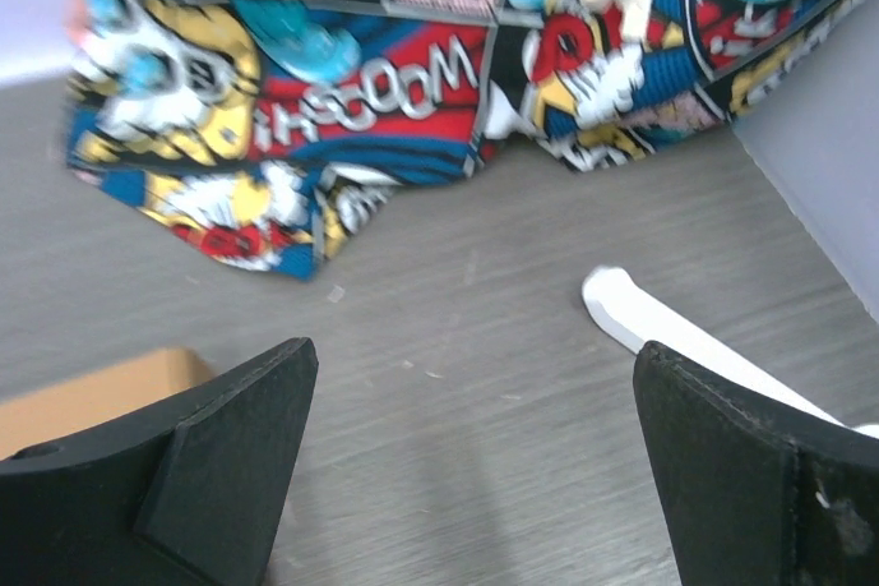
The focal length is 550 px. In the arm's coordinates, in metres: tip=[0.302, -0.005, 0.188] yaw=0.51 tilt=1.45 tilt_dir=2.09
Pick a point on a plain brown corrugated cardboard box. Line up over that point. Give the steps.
Plain brown corrugated cardboard box: pixel (60, 410)
Spot straight below the gripper: (486, 498)
Gap right in the image ≈ -0.206 m
Gap up in the image ≈ 0.027 m
Image right, in the arm's axes = (cos(yaw), sin(yaw)) = (cos(0.51), sin(0.51)) = (0.873, 0.488)
Image up, in the arm's axes = (-sin(yaw), cos(yaw)) = (-0.488, 0.873)
Move = gap right * image right + gap up * image up = -0.206 * (0.873, 0.488) + 0.027 * (-0.488, 0.873) = (-0.193, -0.077) m
New position = tip + move = (0.302, -0.005) + (-0.193, -0.077) = (0.109, -0.082) m
Distance to move = sqrt((-0.193)^2 + (-0.077)^2) = 0.208 m
Already lined up (within 0.02 m)? 0.208 >= 0.02, so no
